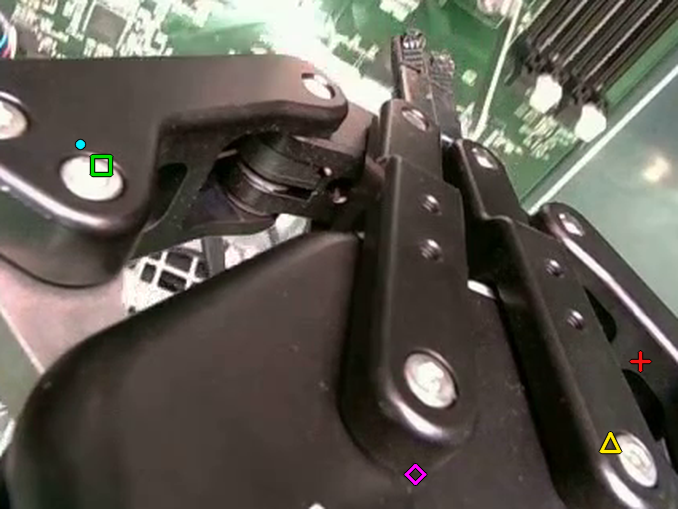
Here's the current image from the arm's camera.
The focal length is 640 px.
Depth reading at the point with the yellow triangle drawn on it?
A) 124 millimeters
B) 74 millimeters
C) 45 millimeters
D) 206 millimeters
B
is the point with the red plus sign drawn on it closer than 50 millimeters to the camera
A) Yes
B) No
B
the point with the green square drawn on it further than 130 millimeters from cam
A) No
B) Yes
A
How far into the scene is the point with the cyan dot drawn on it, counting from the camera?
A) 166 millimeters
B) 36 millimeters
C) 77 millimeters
C
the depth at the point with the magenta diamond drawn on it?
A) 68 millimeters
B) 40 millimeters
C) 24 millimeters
A
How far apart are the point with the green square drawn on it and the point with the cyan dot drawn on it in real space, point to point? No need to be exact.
4 millimeters
